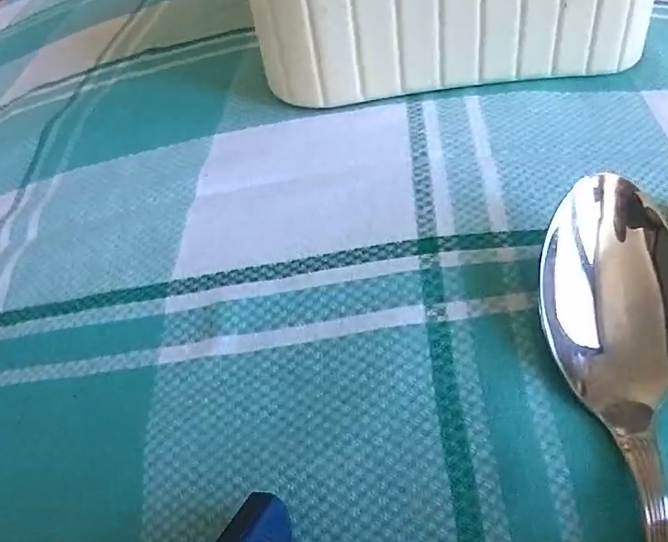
Where along the depth axis is pixel [357, 160], counting from the camera (centimetres)? Just the number. 19.1
How far does pixel [108, 144] lie from the point of view of this shot (centimetres)? Just the number. 23.2
How far is pixel [453, 470] located from pixel [263, 503] (centimetres)? Just the number. 4.3
Distance of pixel [280, 344] from the lens (centimetres)? Just the number. 14.9
From where the camera stands, is pixel [631, 364] or pixel [191, 382] closer? pixel [631, 364]
Guess how far pixel [453, 470] is from the lens. Give it in centimetres. Just the number. 11.8
Give me the depth of pixel [263, 503]. Give it in centimetres. Just the number. 10.9
Tell me the distance between pixel [191, 382] and pixel [357, 160]. Give it in centimetres. Just the number. 9.2
